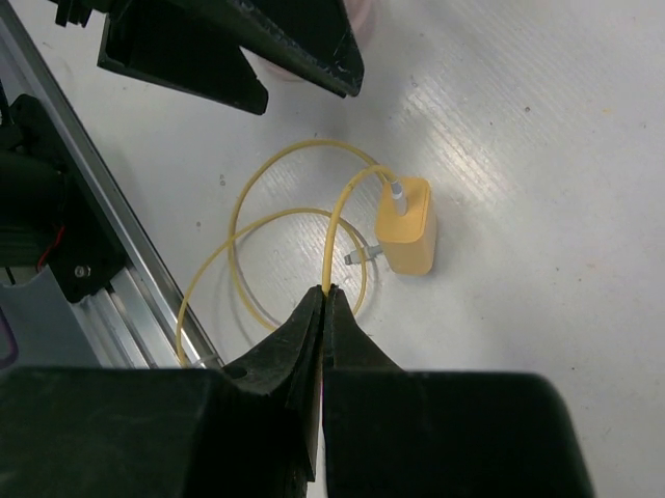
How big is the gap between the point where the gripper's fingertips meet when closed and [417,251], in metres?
0.087

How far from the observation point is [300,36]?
13.5cm

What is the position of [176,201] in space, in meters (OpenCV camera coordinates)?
(-0.135, -0.037, 0.335)

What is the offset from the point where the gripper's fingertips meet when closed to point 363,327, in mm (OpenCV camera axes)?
(21, 37, 134)

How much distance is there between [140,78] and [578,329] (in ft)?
0.908

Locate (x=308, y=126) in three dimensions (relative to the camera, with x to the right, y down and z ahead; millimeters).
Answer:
(-24, -89, 301)

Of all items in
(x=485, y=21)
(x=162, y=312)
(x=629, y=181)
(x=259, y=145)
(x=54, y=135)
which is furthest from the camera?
(x=54, y=135)

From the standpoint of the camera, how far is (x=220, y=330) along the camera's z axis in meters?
0.318

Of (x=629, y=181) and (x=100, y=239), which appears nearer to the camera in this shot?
(x=629, y=181)

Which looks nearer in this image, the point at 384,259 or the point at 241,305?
the point at 384,259

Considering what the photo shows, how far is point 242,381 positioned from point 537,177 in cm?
24.0

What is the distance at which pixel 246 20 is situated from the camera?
116 millimetres

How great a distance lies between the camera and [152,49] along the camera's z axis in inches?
7.40

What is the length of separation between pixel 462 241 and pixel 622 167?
101 mm

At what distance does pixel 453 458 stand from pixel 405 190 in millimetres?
197

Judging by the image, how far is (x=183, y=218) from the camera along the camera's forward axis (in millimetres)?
332

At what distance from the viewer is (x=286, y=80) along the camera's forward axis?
307 mm

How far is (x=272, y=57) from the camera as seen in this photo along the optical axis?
135mm

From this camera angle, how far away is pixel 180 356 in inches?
12.80

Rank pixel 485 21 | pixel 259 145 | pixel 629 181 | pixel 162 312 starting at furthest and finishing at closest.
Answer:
1. pixel 162 312
2. pixel 259 145
3. pixel 485 21
4. pixel 629 181

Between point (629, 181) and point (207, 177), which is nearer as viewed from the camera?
point (629, 181)

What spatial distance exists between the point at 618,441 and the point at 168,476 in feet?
0.938

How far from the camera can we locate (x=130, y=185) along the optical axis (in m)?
0.350

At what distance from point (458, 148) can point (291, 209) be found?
0.407ft

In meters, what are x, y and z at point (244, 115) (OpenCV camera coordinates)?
(-0.075, -0.102, 0.318)

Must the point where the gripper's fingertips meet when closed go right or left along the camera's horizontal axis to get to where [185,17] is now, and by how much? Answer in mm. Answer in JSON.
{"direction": "left", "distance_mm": 69}

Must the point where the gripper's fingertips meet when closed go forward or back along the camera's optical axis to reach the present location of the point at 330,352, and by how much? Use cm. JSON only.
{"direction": "back", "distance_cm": 6.3}
